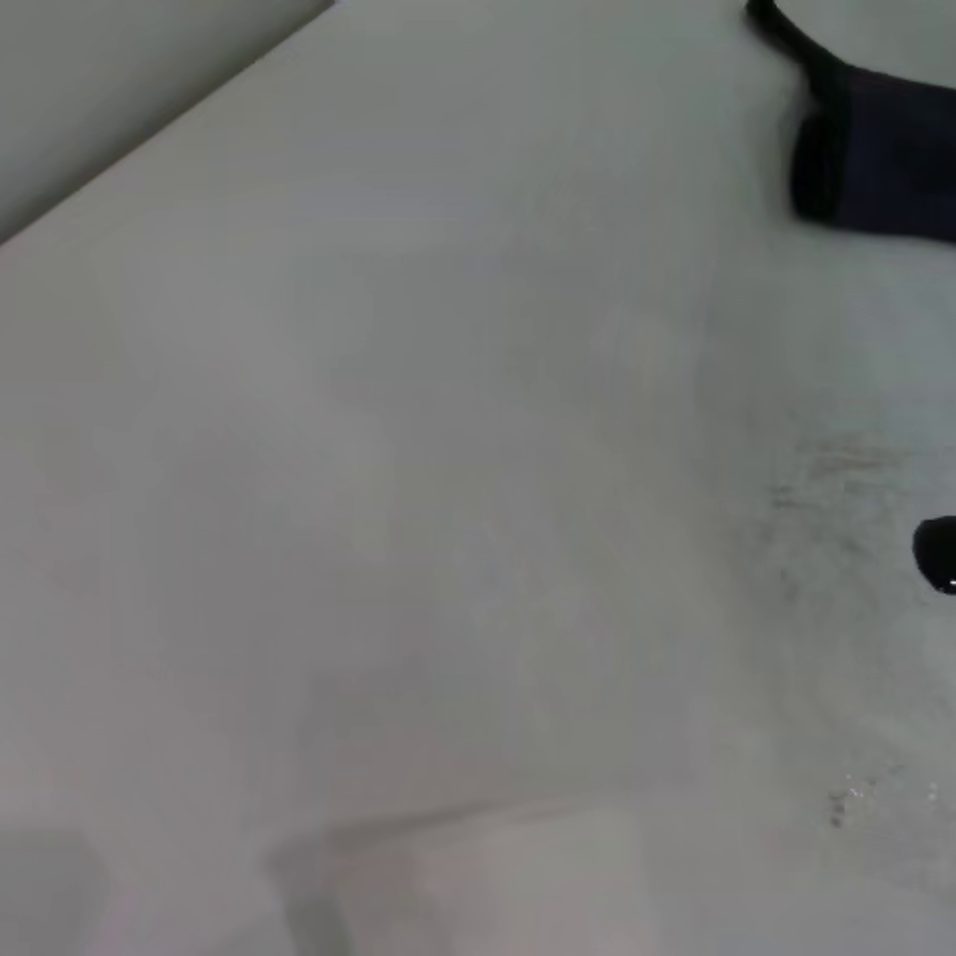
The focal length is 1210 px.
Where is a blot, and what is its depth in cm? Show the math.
Location: (947, 552)
Endpoints: (942, 516), (942, 592)
Size in pixels = 592 - 516 = 76 px
True size: about 2.5 cm
Depth = focal length * true size / size in pixels = 1210 * 2.5 / 76 = 39.8 cm
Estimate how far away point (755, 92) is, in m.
0.470
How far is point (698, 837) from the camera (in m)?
0.327
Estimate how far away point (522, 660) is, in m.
0.344
